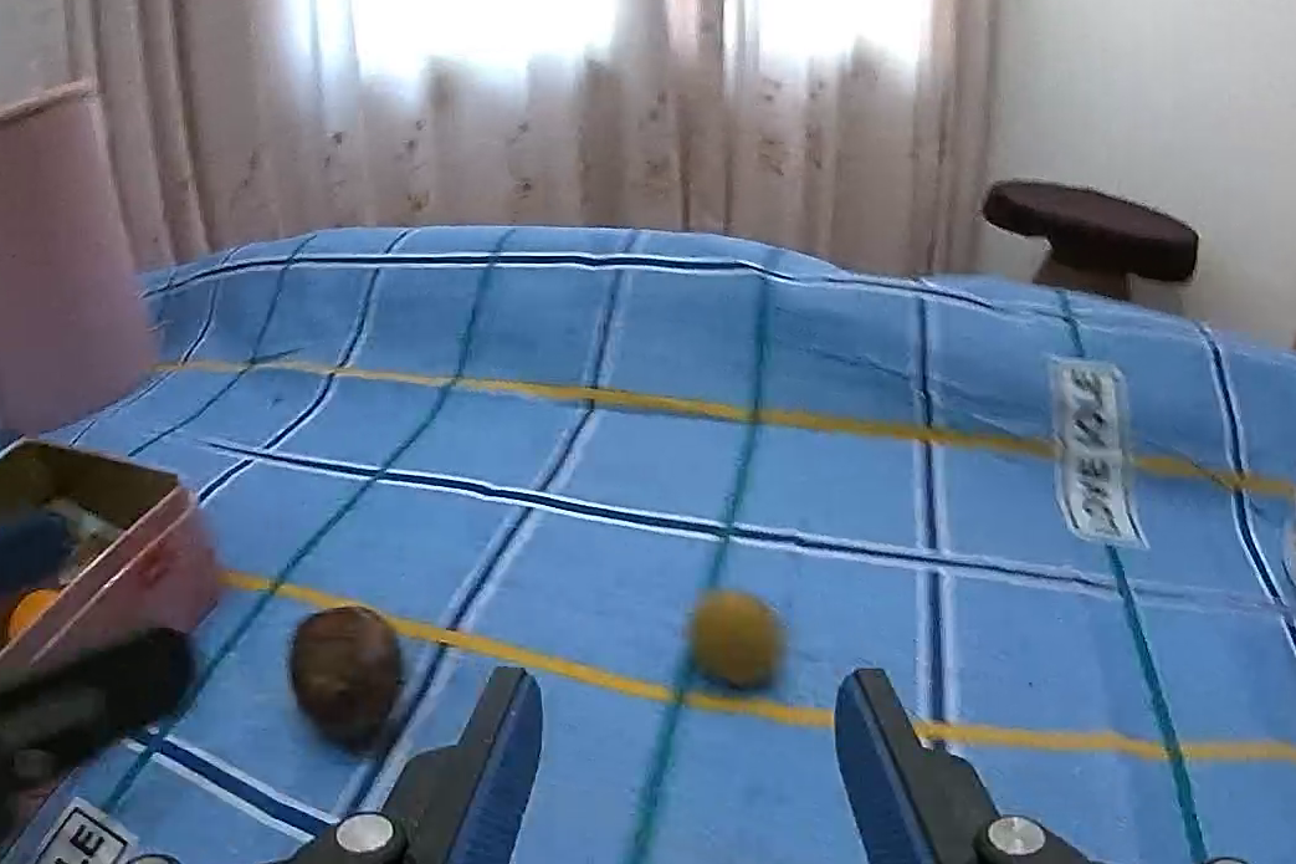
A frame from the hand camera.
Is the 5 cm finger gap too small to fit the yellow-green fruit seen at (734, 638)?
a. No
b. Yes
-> a. No
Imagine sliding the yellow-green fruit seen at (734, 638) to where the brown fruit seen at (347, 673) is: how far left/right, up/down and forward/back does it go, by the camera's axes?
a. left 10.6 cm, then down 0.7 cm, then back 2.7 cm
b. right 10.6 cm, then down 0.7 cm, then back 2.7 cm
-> a. left 10.6 cm, then down 0.7 cm, then back 2.7 cm
